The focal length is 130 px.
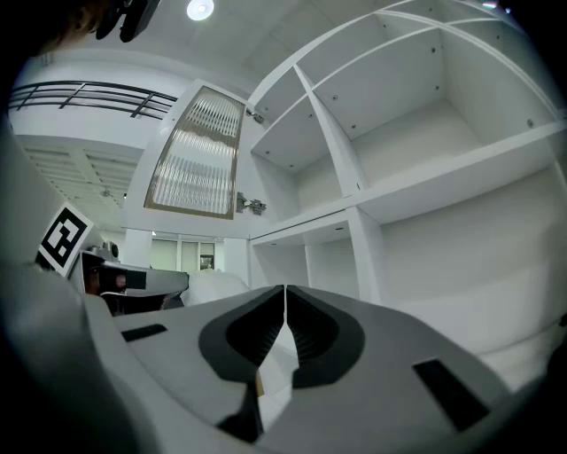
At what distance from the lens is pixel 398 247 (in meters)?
0.298

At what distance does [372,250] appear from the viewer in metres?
0.178

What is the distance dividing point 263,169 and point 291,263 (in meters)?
0.348

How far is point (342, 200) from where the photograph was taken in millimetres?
182

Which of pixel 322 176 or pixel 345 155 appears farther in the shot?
pixel 322 176

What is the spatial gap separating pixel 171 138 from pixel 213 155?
0.132 metres

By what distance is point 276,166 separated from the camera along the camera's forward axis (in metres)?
0.528

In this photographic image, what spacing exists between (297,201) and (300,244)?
0.202m

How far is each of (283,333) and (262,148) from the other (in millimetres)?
574

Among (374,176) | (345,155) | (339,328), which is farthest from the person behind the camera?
(374,176)

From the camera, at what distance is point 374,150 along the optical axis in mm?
358

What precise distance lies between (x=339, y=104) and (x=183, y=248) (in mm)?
7001

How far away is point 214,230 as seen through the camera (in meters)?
0.296

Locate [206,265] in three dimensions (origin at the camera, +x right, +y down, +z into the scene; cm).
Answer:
(-376.4, 198.6, 571.5)

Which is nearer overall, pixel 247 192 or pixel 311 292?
pixel 311 292

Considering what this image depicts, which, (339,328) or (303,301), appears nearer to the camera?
(339,328)

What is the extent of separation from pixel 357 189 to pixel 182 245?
22.924ft

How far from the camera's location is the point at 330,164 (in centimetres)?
47.7

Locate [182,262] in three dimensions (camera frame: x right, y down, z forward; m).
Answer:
(-4.592, 1.686, 4.959)

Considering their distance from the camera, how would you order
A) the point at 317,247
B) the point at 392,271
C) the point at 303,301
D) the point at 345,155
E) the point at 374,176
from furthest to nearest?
the point at 317,247 > the point at 374,176 > the point at 392,271 > the point at 345,155 > the point at 303,301

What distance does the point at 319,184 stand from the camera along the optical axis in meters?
0.506

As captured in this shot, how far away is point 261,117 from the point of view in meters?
0.529

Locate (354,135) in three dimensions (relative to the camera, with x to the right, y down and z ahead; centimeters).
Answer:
(24.2, -31.1, 38.9)
